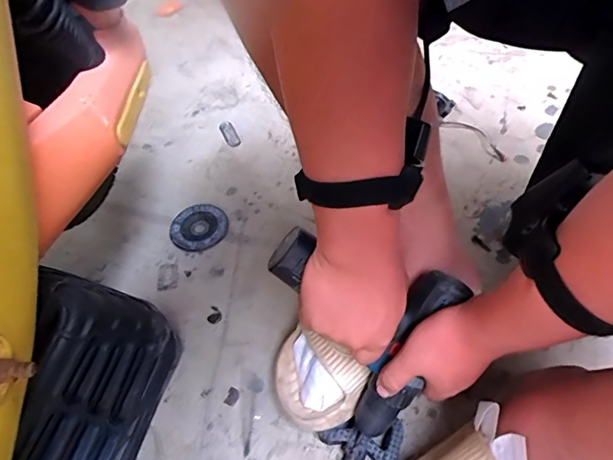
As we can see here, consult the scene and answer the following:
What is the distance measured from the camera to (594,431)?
0.324 meters

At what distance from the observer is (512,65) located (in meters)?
0.941

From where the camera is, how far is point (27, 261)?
34.1cm

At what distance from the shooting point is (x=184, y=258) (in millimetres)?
700

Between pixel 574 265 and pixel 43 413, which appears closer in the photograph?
pixel 574 265

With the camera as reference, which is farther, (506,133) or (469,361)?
(506,133)

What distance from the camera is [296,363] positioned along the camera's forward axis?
0.531m

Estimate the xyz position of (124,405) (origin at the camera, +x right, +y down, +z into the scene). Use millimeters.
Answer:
(-181, 175, 463)

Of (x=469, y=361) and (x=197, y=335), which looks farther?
(x=197, y=335)

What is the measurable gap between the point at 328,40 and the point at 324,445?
432 mm

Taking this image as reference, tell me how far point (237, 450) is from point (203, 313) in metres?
0.186

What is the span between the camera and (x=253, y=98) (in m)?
0.952

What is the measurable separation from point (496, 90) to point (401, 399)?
2.211 feet

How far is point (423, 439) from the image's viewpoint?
0.519 m

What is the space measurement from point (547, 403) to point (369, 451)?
190 millimetres

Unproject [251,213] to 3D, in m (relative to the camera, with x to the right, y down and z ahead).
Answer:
(-0.088, -0.027, 0.749)

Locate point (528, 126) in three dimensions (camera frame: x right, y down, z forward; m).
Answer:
(0.394, -0.183, 0.826)

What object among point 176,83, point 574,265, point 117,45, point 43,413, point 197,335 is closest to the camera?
point 574,265

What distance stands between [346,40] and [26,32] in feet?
1.005

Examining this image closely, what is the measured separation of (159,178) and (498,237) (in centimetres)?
56.6

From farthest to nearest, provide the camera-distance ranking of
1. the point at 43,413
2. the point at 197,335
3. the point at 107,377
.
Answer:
the point at 197,335 → the point at 107,377 → the point at 43,413

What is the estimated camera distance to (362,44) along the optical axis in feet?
0.866

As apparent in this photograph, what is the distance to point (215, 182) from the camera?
0.798 meters
